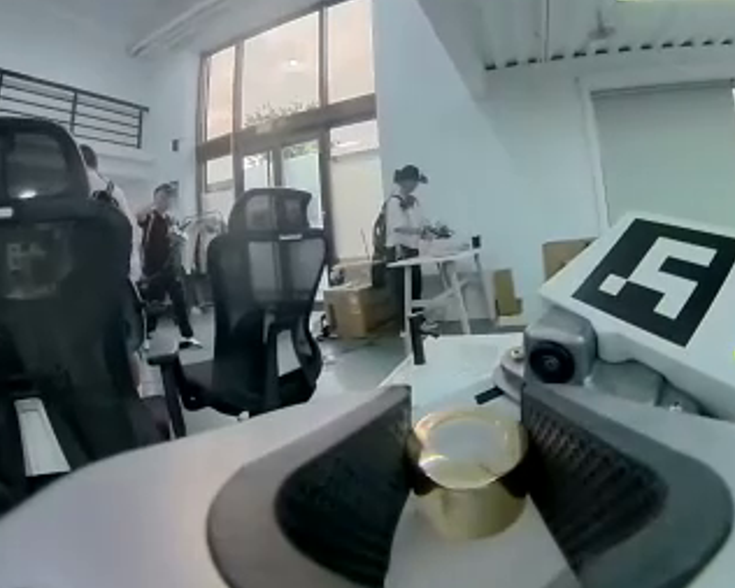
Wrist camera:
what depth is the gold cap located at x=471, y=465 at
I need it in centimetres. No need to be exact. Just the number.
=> 10
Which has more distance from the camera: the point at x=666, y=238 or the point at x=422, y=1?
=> point at x=422, y=1
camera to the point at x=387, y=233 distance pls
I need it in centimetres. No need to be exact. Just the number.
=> 312
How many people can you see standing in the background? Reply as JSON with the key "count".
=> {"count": 3}
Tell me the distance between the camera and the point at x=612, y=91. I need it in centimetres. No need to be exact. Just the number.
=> 241
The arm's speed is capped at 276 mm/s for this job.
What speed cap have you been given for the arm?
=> My arm's speed is capped at 276 mm/s.
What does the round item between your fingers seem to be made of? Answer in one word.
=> Metal
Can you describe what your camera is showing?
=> A gripper with dark ridged fingers holds a round gold-coloured object in a bright room with black office chairs, tables and a few people in the background.
